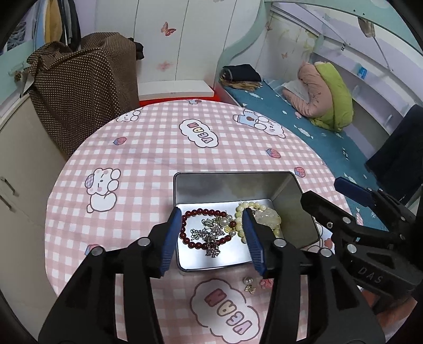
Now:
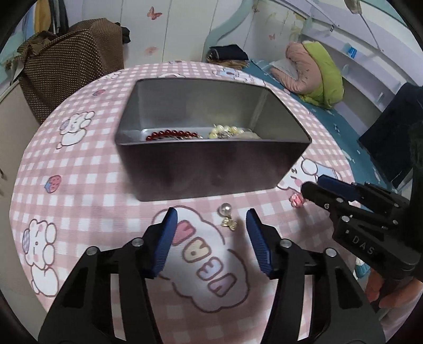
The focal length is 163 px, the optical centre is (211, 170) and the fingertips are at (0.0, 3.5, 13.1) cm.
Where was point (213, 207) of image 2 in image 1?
[239, 278]
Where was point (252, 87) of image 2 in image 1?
[277, 174]
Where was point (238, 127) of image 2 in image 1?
[261, 201]
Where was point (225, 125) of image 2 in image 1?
[250, 201]
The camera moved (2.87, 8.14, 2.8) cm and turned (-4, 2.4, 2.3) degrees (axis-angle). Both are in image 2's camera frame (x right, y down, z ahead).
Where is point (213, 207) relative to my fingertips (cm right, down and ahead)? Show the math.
Same point in image 1: (239, 278)
Lens distortion: too large to triangulate
Estimated depth ≈ 14.0 cm
Right of the camera = (x - centre x) × depth / focal length = (213 - 211) × 14.0 / 163 = 0.2 cm
Down from the camera = (y - centre y) × depth / focal length = (207 - 170) × 14.0 / 163 = 3.2 cm
Offset = (right, down, depth) - fingertips = (0.2, 3.2, 14.0) - (0.0, 3.5, 13.1) = (0.2, -0.3, 0.9) cm
Between the fingers? maybe
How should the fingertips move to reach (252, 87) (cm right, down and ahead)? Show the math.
Same point in image 1: (277, 174)
Lens distortion: too large to triangulate
Estimated depth ≈ 16.2 cm
Right of the camera ≈ 4.6 cm
Down from the camera ≈ -9.2 cm
Offset = (right, down, depth) - fingertips = (4.6, -9.2, 16.2) - (0.0, 3.5, 13.1) = (4.6, -12.7, 3.1) cm
Between the fingers? no
